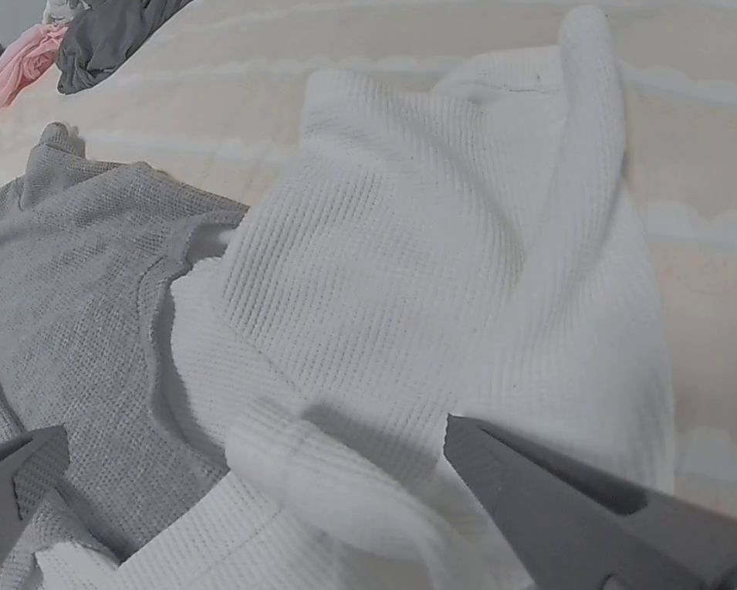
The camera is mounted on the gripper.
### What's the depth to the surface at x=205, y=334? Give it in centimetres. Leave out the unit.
16

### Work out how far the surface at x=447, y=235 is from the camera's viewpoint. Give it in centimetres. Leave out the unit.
14

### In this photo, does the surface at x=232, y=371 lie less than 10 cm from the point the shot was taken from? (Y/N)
N

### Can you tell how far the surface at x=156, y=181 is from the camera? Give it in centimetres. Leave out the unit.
20

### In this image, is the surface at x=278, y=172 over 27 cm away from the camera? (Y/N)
N

